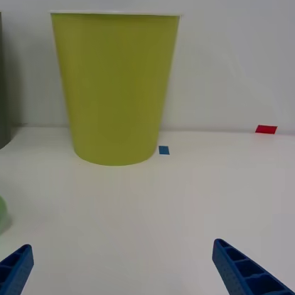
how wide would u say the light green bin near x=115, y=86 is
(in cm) 16.8
